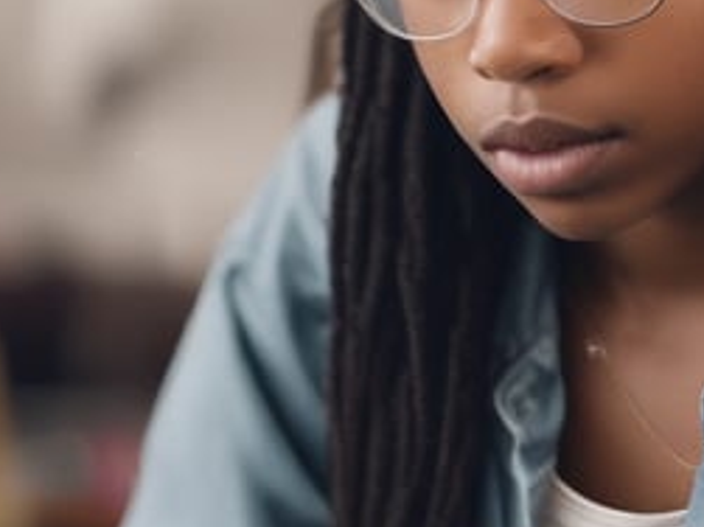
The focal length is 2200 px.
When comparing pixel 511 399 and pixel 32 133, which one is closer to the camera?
pixel 511 399

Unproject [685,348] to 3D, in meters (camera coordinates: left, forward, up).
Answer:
(-0.20, 1.31, -0.05)

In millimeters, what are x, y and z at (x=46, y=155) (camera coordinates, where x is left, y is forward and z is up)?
(752, 5409, 266)

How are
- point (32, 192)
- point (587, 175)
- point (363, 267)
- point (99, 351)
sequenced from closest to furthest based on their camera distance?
point (587, 175)
point (363, 267)
point (99, 351)
point (32, 192)

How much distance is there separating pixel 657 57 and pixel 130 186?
4352 mm

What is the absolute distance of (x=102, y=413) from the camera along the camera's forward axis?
4.30m

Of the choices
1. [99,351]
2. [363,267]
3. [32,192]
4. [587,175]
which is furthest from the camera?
[32,192]

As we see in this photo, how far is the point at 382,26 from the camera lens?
4.05ft

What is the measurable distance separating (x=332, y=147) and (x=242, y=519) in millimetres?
247

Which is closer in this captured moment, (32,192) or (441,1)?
(441,1)

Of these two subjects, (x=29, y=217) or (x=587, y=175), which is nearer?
(x=587, y=175)

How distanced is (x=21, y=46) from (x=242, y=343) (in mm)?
4093

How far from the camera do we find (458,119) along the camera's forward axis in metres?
1.18

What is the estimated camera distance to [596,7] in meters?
1.11

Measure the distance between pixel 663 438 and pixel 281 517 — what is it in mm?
245

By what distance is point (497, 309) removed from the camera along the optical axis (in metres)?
1.36

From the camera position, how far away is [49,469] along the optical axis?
356cm

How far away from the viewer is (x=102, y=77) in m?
5.44

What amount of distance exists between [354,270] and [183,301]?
346 centimetres

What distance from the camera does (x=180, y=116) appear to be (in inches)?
215

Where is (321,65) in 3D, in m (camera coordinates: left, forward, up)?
(0.02, 1.50, 0.14)

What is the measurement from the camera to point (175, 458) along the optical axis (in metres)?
1.38

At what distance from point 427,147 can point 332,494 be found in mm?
223
